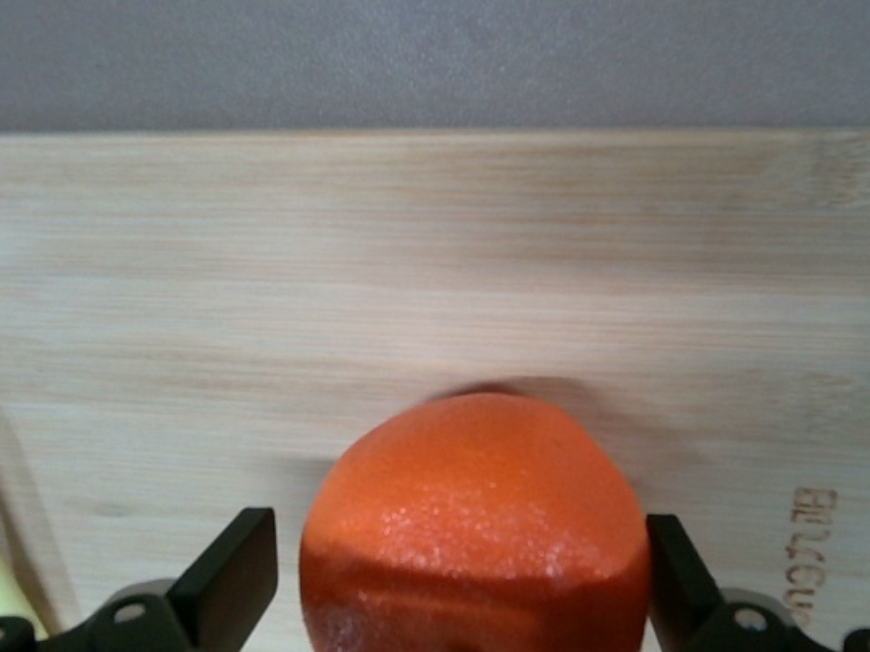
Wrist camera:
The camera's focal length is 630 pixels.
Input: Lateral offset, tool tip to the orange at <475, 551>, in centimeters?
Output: Right by 0.6 cm.
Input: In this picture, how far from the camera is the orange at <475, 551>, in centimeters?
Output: 11.2 cm.
